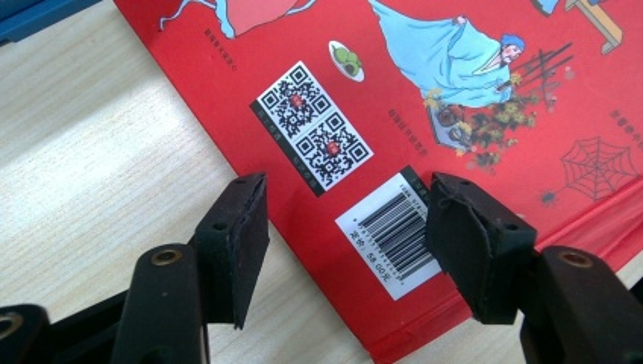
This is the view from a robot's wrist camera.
Of point (x=50, y=232) and the white barcode at (x=395, y=228), which has the smaller depth?
=> the white barcode at (x=395, y=228)
Which of these two is further from the camera: point (x=592, y=260), point (x=499, y=184)?
=> point (x=499, y=184)
depth of point (x=466, y=345)
=> about 12.3 centimetres
